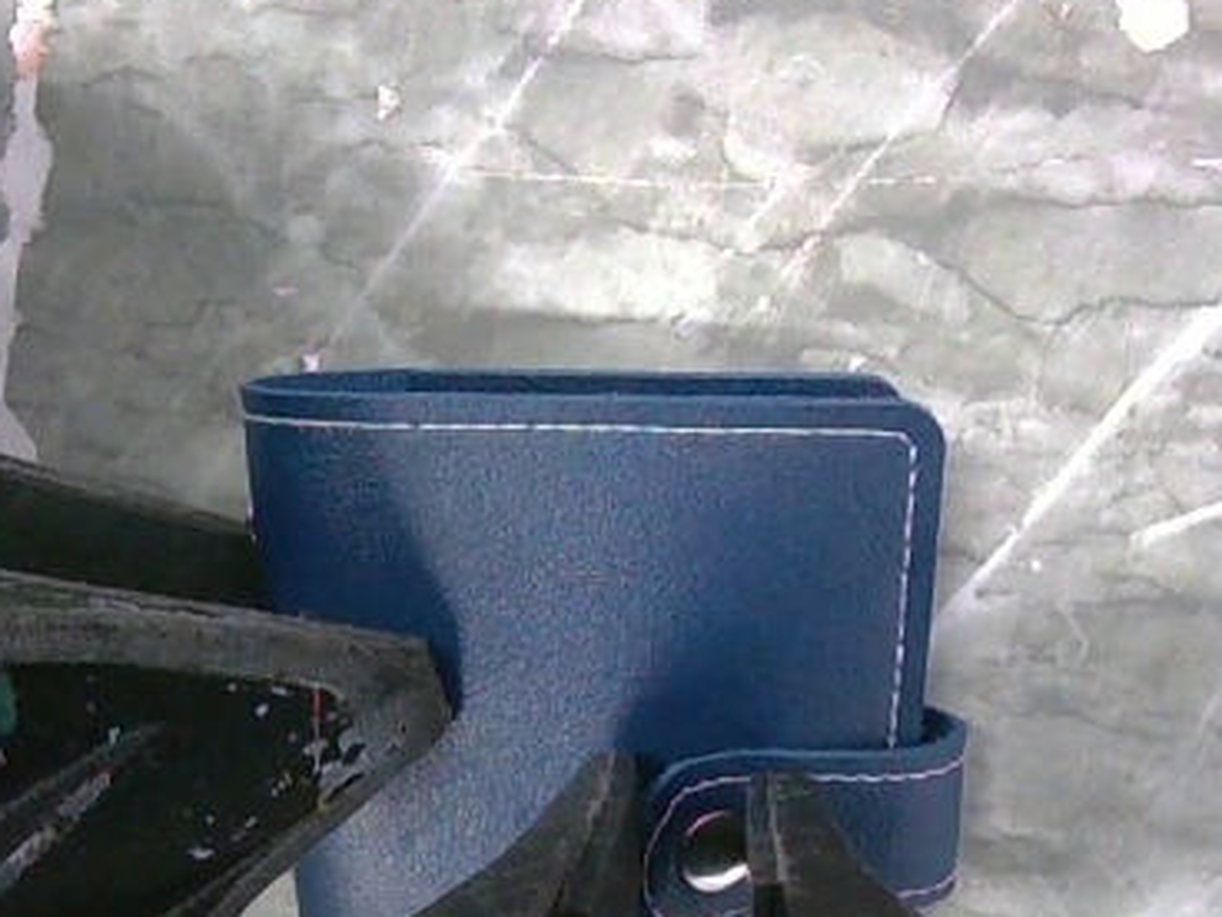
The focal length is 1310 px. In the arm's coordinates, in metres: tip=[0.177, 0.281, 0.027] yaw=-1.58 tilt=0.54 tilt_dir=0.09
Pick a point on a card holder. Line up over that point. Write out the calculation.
Card holder: at (669, 573)
Going straight down, the gripper lands at: (721, 779)
Error right in the image ≈ -0.005 m
Error up in the image ≈ 0.024 m
Image right, in the arm's axes = (cos(yaw), sin(yaw)) = (cos(-1.58), sin(-1.58)) = (-0.009, -1.000)
Image up, in the arm's axes = (-sin(yaw), cos(yaw)) = (1.000, -0.009)
Move = error right × image right + error up × image up = -0.005 × (-0.009, -1.000) + 0.024 × (1.000, -0.009) = (0.024, 0.005) m
New position = tip + move = (0.177, 0.281) + (0.024, 0.005) = (0.201, 0.286) m
Length of the move = √(0.024² + 0.005²) = 0.025 m
Already lined up (within 0.02 m)? 0.025 ≥ 0.02, so no
